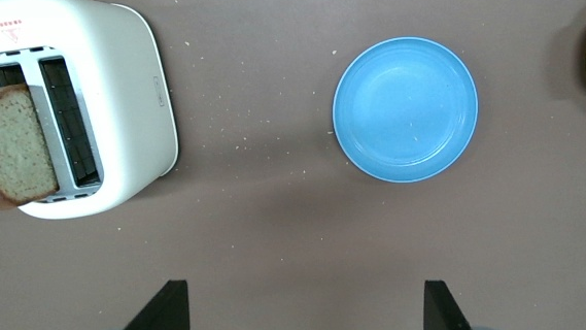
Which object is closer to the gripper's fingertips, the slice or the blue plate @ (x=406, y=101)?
the slice
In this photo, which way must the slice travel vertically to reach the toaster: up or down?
up
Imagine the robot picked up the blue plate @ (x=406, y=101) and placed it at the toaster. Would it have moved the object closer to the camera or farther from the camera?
closer
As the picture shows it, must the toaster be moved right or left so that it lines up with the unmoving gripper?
right
